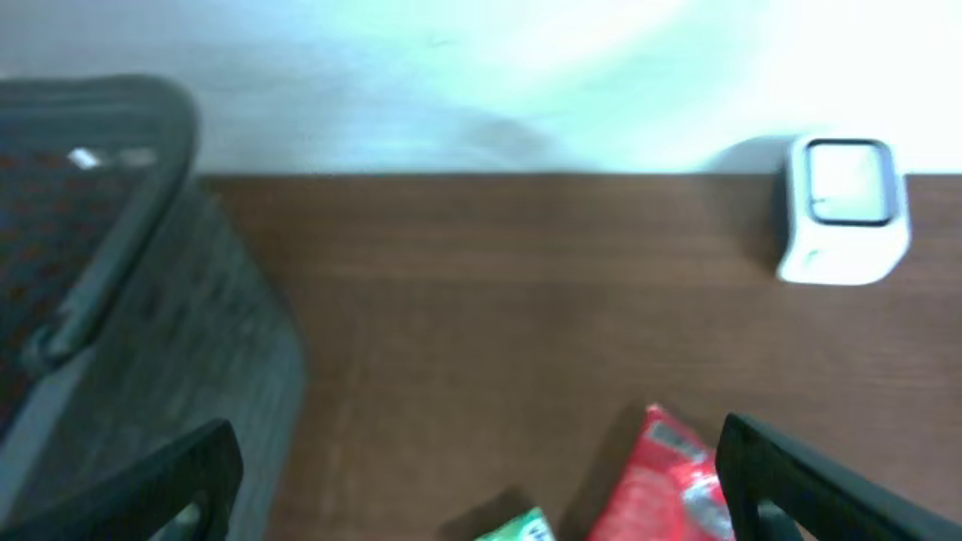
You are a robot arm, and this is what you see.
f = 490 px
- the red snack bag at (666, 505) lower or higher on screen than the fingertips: lower
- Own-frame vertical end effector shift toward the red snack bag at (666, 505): down
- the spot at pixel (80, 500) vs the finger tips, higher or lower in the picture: lower
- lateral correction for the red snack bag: right
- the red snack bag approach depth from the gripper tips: 6.8 inches
